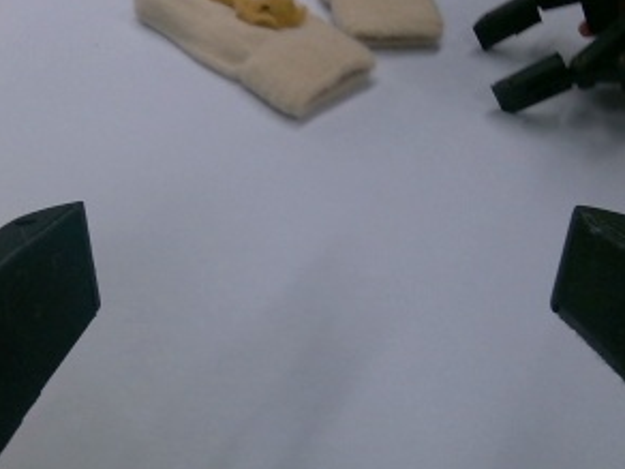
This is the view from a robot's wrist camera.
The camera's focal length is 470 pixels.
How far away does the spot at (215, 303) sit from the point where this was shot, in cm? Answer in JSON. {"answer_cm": 20.2}
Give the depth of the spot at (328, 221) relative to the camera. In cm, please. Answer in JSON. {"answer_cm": 23.5}
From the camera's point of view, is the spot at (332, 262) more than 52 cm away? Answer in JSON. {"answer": false}
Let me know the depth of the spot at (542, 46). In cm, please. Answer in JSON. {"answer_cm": 36.0}
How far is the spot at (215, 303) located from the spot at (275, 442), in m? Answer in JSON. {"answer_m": 0.063}
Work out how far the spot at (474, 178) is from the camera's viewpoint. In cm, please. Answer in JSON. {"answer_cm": 26.5}
